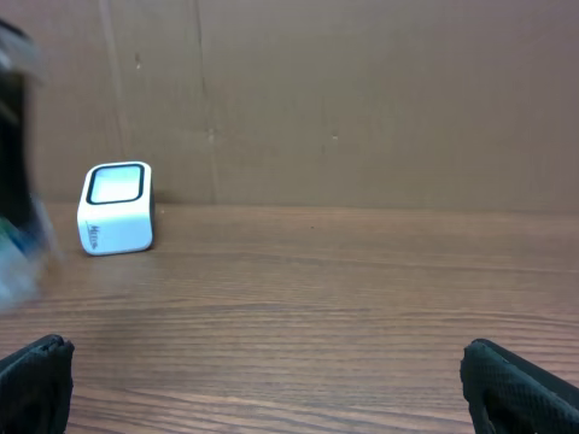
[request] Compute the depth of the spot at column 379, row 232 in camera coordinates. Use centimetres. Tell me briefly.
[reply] Estimated at 55.6 cm.
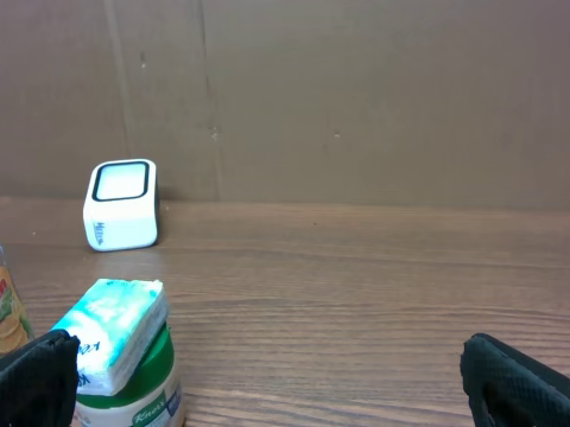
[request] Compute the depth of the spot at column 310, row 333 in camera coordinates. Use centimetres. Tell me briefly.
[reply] Estimated at 36.3 cm.
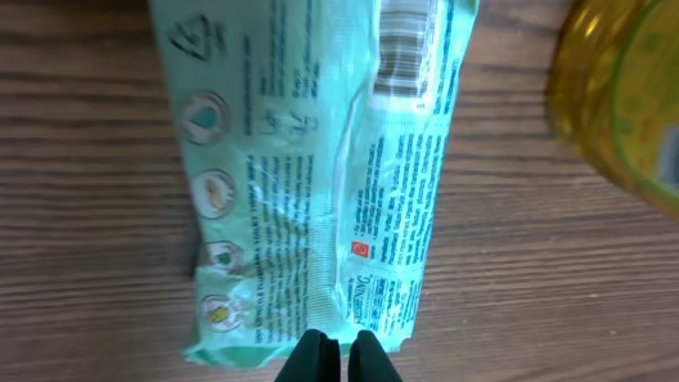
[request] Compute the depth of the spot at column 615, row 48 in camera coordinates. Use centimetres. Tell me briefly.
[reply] Estimated at 11.3 cm.
